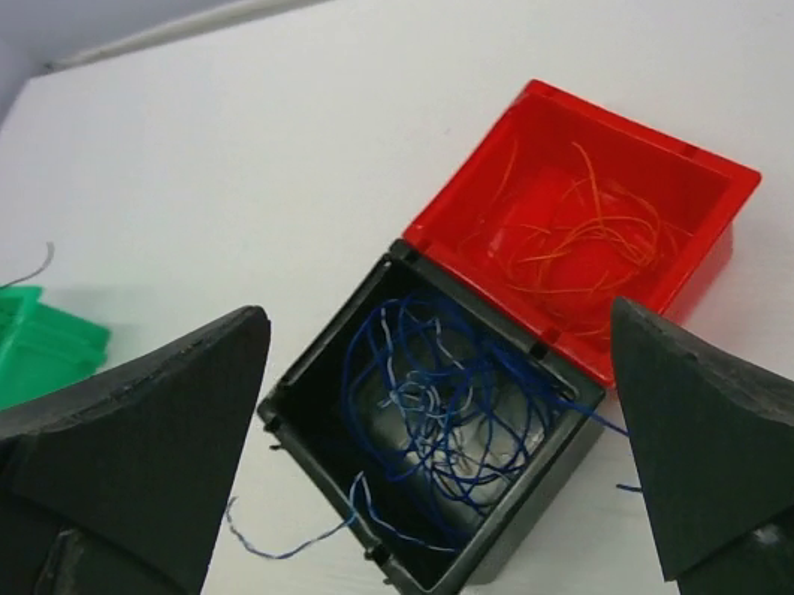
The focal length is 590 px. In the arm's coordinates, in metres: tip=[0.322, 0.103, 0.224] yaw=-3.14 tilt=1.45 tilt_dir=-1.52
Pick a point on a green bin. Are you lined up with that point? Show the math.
Green bin: at (38, 349)
Going straight down, the gripper lands at: (558, 434)
Error right in the image ~ -0.387 m
Error up in the image ~ 0.102 m
Image right, in the arm's axes = (cos(yaw), sin(yaw)) = (cos(-3.14), sin(-3.14)) = (-1.000, -0.002)
Image up, in the arm's axes = (-sin(yaw), cos(yaw)) = (0.002, -1.000)
Move = error right * image right + error up * image up = -0.387 * (-1.000, -0.002) + 0.102 * (0.002, -1.000) = (0.387, -0.101) m
Goal = tip + move = (0.322, 0.103) + (0.387, -0.101) = (0.709, 0.002) m
Length of the move = sqrt(0.387**2 + (-0.101)**2) = 0.400 m
Lined up (within 0.02 m)? 0.400 >= 0.02, so no
